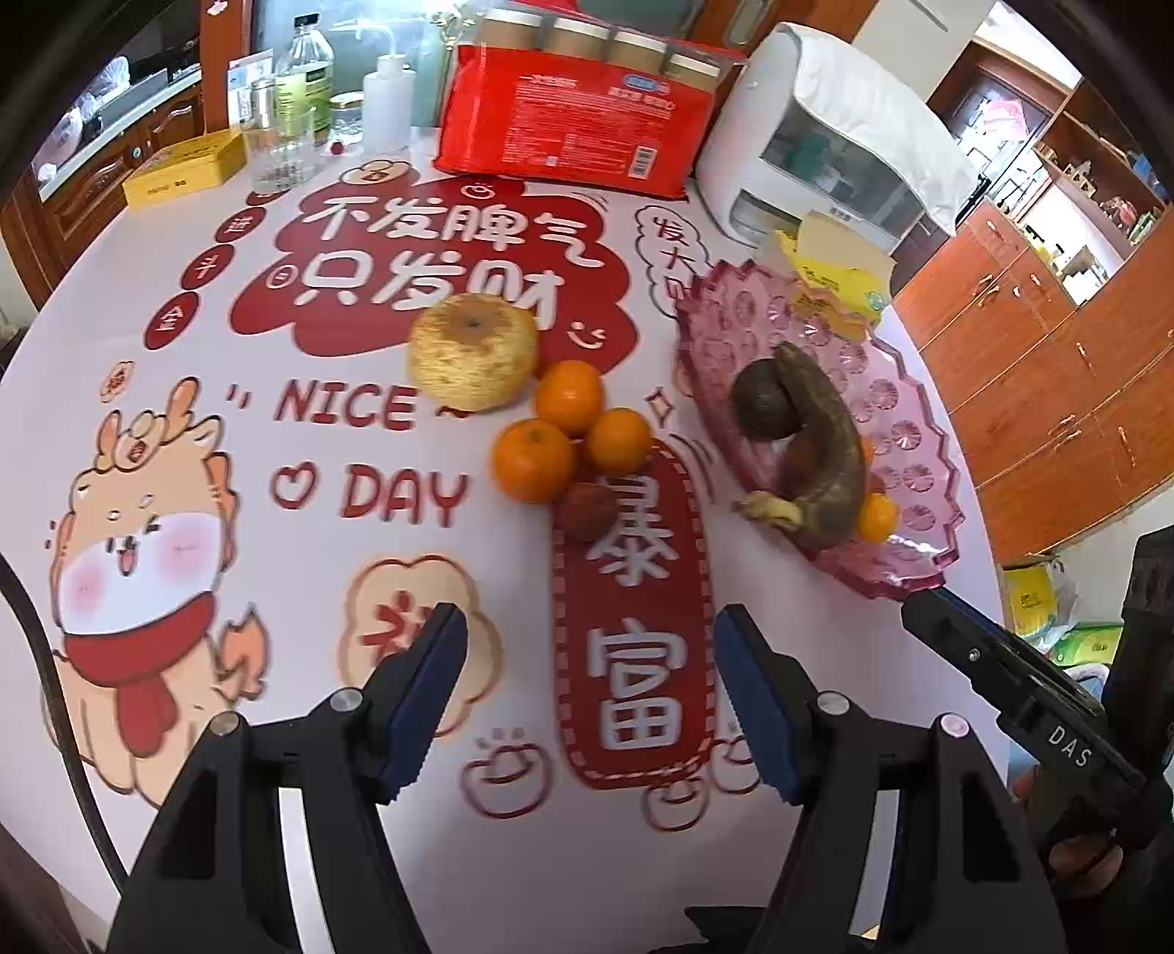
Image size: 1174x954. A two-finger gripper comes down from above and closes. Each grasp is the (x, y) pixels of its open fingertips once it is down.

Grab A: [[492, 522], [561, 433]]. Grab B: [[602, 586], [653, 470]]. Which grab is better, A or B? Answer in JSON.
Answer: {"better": "A", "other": "slips"}

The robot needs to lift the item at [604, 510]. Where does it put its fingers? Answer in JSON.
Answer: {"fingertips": [[521, 530], [581, 455]]}

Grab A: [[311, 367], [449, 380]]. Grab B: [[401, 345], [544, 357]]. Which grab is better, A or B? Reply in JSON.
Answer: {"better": "B", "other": "finger_hits_object"}

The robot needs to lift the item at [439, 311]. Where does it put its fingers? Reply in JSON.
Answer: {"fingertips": [[399, 343], [549, 371]]}

